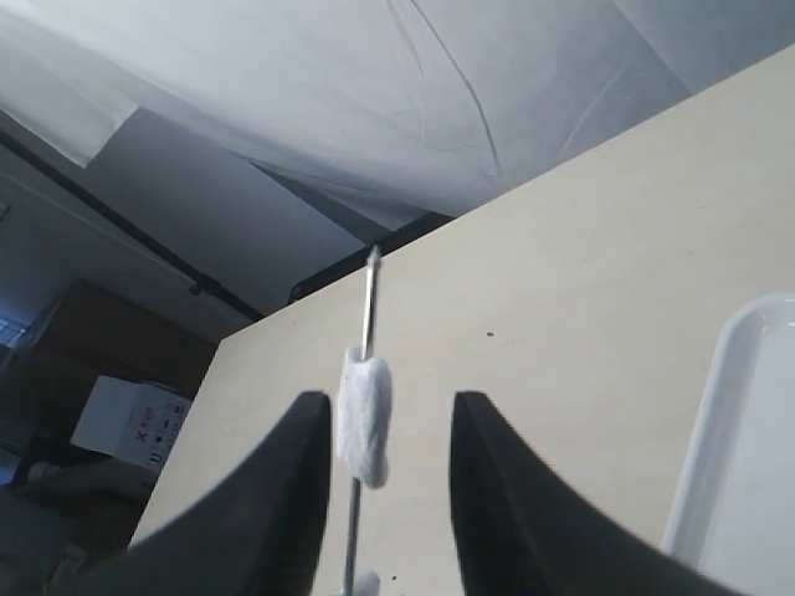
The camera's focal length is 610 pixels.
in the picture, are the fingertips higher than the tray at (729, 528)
Yes.

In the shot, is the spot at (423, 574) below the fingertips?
Yes.

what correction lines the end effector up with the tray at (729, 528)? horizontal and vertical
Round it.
17 centimetres to the right, 16 centimetres down.

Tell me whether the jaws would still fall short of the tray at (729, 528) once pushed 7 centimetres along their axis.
Yes.

